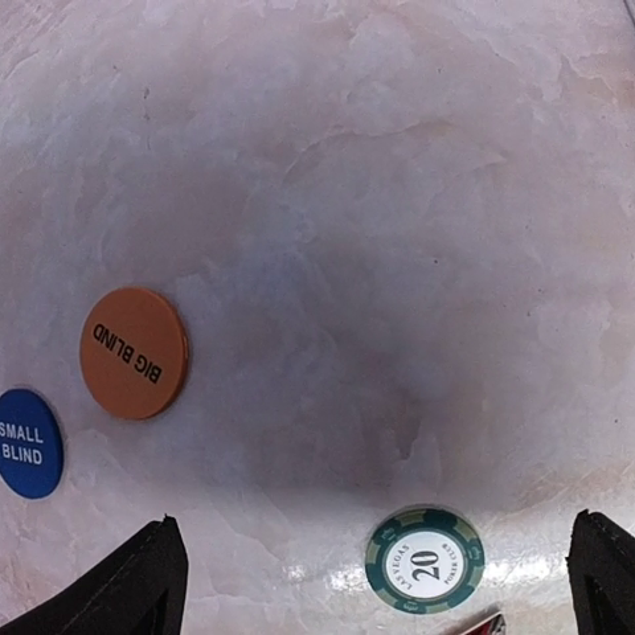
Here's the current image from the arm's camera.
I need to line up with the green-and-white chip near (425, 558). How far sideways in millimetres? Use a full sentence.

The TCP must translate sideways to align with the green-and-white chip near (425, 558), by 18 mm to the right.

Compute the distance along the gripper's forward axis from the finger tips to the green-and-white chip near (425, 558). Measure in millimetres. Use a full sentence.

In the gripper's forward direction, the gap from the tips to the green-and-white chip near (425, 558) measures 30 mm.

